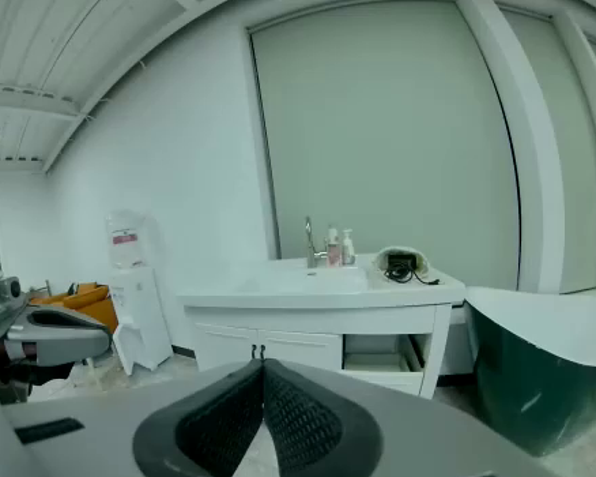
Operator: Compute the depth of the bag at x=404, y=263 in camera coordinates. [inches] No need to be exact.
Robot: about 28 in
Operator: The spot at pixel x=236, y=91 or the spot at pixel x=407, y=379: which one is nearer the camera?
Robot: the spot at pixel x=407, y=379
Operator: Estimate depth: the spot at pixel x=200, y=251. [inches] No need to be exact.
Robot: about 49 in
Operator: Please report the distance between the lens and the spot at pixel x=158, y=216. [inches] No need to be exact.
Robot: about 51 in
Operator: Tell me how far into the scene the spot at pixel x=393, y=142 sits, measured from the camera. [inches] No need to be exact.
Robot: about 42 in
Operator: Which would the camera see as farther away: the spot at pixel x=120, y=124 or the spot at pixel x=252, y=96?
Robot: the spot at pixel x=120, y=124
